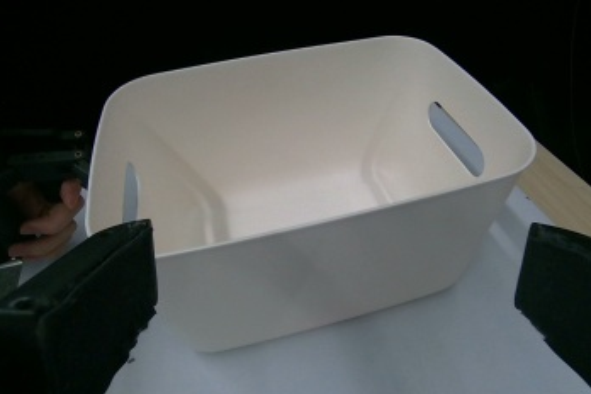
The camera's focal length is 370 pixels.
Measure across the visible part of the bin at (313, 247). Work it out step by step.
Physical span ~ 22.3 cm
Edge pixels: (293, 50), (359, 315)
Span in the image = sqrt((359 - 293)**2 + (315 - 50)**2) = 273 px
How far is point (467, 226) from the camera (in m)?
0.231
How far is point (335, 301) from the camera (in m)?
0.260
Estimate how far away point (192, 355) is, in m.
0.290
